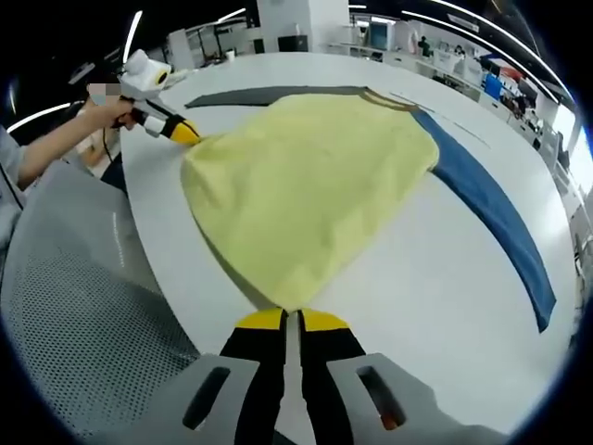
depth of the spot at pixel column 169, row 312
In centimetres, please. 14.1
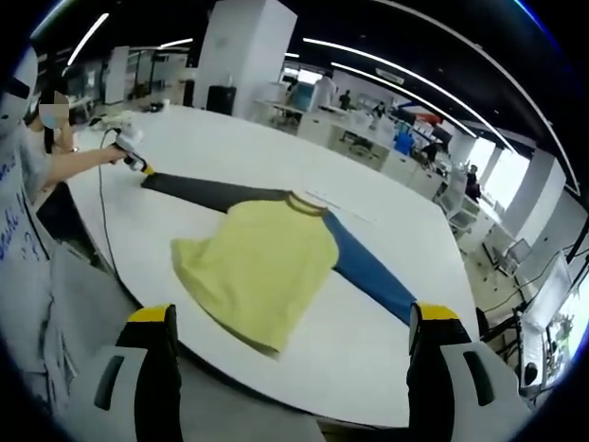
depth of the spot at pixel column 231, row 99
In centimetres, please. 236.5
